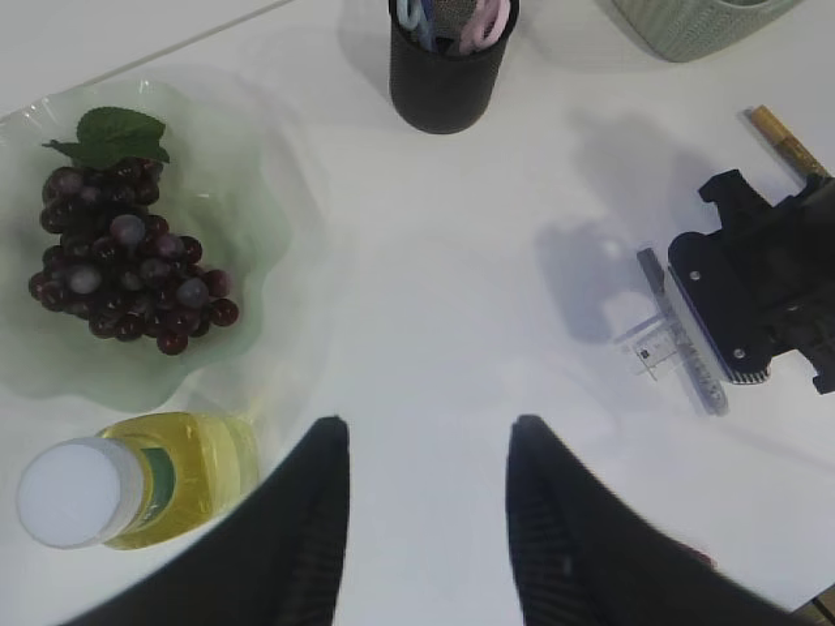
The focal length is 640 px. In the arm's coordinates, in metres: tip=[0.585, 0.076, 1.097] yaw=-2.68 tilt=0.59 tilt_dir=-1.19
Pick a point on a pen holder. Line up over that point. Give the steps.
Pen holder: at (441, 91)
Spot straight below the gripper: (396, 439)
Gap right in the picture ~ 0.025 m
Gap up in the picture ~ 0.233 m
Picture right, in the arm's axes = (cos(yaw), sin(yaw)) = (cos(-2.68), sin(-2.68)) = (-0.895, -0.445)
Picture up, in the arm's axes = (-sin(yaw), cos(yaw)) = (0.445, -0.895)
Move = gap right * picture right + gap up * picture up = 0.025 * (-0.895, -0.445) + 0.233 * (0.445, -0.895) = (0.081, -0.220) m
New position = tip + move = (0.585, 0.076) + (0.081, -0.220) = (0.666, -0.144) m
Length of the move = sqrt(0.081**2 + (-0.220)**2) = 0.234 m
Lined up before the move (within 0.02 m)? 0.234 >= 0.02, so no
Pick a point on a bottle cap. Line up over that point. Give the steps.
Bottle cap: at (80, 492)
Spot straight below the gripper: (396, 439)
Gap right in the picture ~ -0.119 m
Gap up in the picture ~ -0.018 m
Picture right, in the arm's axes = (cos(yaw), sin(yaw)) = (cos(-2.68), sin(-2.68)) = (-0.895, -0.445)
Picture up, in the arm's axes = (-sin(yaw), cos(yaw)) = (0.445, -0.895)
Move = gap right * picture right + gap up * picture up = -0.119 * (-0.895, -0.445) + (-0.018) * (0.445, -0.895) = (0.098, 0.069) m
New position = tip + move = (0.585, 0.076) + (0.098, 0.069) = (0.683, 0.145) m
Length of the move = sqrt(0.098**2 + 0.069**2) = 0.120 m
Lined up before the move (within 0.02 m)? 0.120 >= 0.02, so no
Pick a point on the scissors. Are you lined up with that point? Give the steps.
Scissors: at (483, 31)
Spot straight below the gripper: (396, 439)
Gap right in the picture ~ 0.048 m
Gap up in the picture ~ 0.251 m
Picture right, in the arm's axes = (cos(yaw), sin(yaw)) = (cos(-2.68), sin(-2.68)) = (-0.895, -0.445)
Picture up, in the arm's axes = (-sin(yaw), cos(yaw)) = (0.445, -0.895)
Move = gap right * picture right + gap up * picture up = 0.048 * (-0.895, -0.445) + 0.251 * (0.445, -0.895) = (0.069, -0.246) m
New position = tip + move = (0.585, 0.076) + (0.069, -0.246) = (0.654, -0.170) m
Length of the move = sqrt(0.069**2 + (-0.246)**2) = 0.255 m
Lined up (within 0.02 m)? 0.255 >= 0.02, so no
